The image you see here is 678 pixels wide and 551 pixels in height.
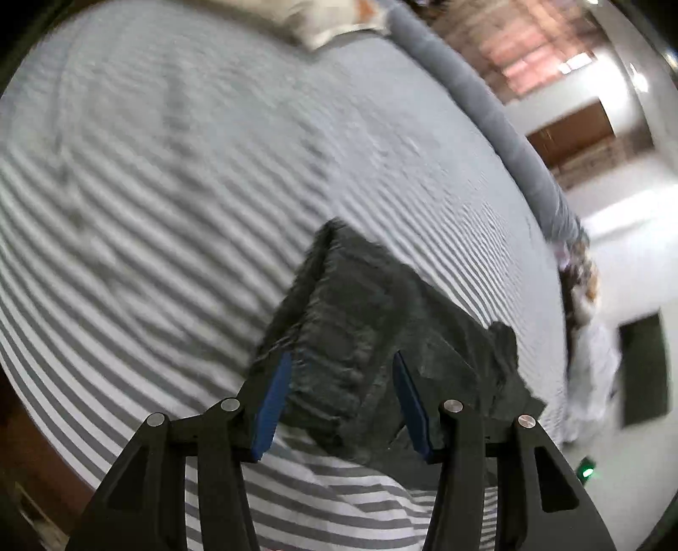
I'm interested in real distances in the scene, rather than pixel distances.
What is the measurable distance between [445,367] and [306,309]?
0.16m

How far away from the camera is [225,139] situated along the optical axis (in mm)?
171

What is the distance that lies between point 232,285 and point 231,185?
74 millimetres

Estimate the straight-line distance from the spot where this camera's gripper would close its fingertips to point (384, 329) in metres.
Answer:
0.07

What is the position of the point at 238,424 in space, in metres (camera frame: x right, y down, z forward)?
(-0.031, 0.043, 0.068)

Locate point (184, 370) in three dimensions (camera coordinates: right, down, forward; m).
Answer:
(-0.087, 0.047, 0.122)

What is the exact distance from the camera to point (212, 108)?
0.549 ft

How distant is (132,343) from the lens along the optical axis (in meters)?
0.11

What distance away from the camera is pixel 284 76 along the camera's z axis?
230mm

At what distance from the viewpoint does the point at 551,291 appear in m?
0.82

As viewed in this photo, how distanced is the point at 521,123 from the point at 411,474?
4.11 m

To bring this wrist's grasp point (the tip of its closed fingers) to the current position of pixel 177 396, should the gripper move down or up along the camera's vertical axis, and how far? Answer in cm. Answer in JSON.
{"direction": "down", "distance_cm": 2.6}

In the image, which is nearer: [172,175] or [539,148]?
[172,175]

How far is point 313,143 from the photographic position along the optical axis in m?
0.22

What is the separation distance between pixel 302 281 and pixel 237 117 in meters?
0.16

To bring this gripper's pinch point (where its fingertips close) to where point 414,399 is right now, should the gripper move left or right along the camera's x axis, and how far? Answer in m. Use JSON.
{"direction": "right", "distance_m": 0.025}

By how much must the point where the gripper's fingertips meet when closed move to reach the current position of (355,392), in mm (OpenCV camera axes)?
(10, 37, 37)

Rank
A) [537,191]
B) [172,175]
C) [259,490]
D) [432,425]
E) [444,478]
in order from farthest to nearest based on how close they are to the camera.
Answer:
[537,191] > [172,175] > [259,490] > [432,425] > [444,478]

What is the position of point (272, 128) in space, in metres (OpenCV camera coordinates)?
(-0.061, -0.143, 0.200)

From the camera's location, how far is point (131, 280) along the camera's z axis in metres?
0.12

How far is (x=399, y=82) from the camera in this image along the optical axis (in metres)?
0.44

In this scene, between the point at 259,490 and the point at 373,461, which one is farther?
the point at 373,461

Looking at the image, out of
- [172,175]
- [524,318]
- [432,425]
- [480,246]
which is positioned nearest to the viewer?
[432,425]

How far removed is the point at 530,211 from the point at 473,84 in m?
0.63

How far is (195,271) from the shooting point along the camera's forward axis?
14.1 cm

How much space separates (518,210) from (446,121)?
444mm
